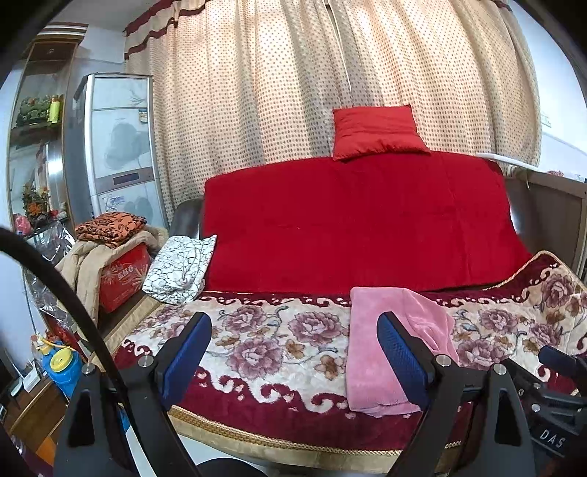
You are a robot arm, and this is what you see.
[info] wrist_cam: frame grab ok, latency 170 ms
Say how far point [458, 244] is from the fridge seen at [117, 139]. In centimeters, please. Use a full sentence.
Going straight from point [458, 244] to the fridge seen at [117, 139] covers 169 cm.
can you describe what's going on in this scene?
it's an indoor room with a big sofa or daybed covered in red and floral fabric, with long patterned curtains hanging behind it. a fridge and a glass-fronted cabinet stand on the left, and some cloths and cushions are lying around. black and blue gripper fingers show at the bottom of the view.
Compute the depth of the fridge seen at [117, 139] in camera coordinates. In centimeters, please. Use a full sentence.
From where the picture was taken, the fridge seen at [117, 139] is about 85 cm away.
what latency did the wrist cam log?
the wrist cam logged a latency of 170 ms.
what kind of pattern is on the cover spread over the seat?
big flowers and leaves
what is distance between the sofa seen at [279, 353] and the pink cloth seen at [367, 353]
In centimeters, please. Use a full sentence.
In the real scene, the sofa seen at [279, 353] and the pink cloth seen at [367, 353] are separated by 20 cm, point to point.
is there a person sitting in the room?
no, nobody's there
